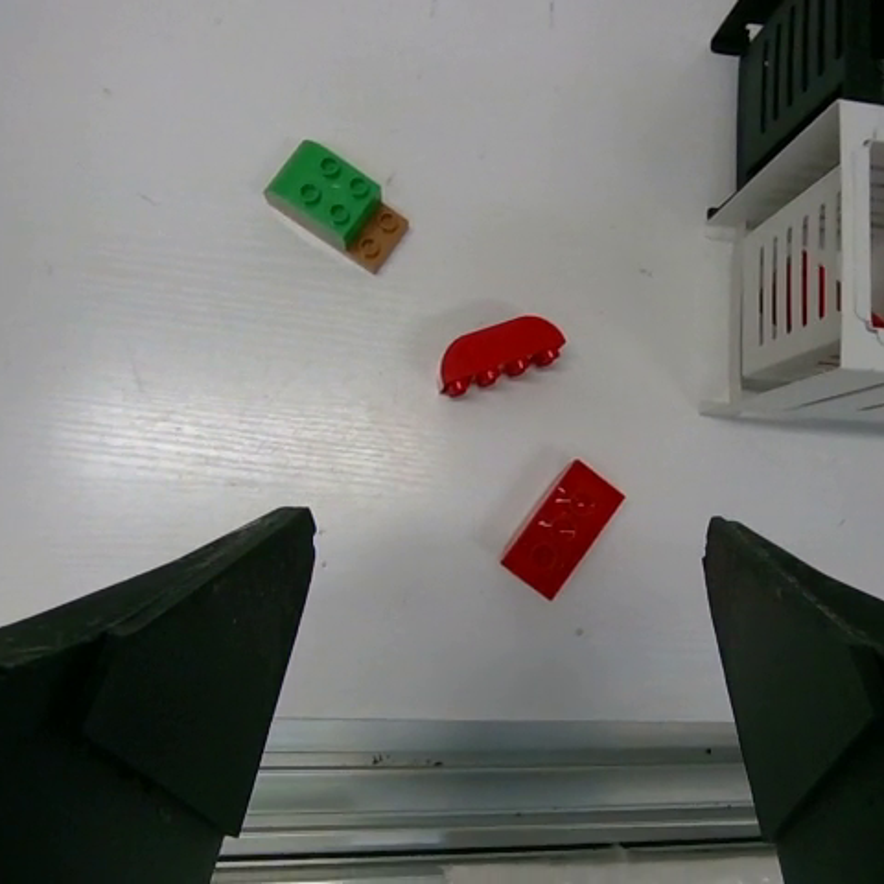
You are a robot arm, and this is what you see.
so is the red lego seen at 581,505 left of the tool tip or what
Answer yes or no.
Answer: No.
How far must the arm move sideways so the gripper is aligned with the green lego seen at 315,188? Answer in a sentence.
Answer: For the fingers to line up with the green lego seen at 315,188, the hand should shift 9.7 cm to the left.
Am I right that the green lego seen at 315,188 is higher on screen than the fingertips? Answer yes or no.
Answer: Yes.
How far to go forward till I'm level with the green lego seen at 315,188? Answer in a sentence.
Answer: The forward offset of the green lego seen at 315,188 from the gripper's fingertips along the approach axis is 22.1 cm.
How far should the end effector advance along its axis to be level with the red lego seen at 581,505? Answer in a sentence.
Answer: The remaining forward travel before the fingers are even with the red lego seen at 581,505 is 12.2 cm.
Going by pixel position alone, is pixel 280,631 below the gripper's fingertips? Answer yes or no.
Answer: Yes.
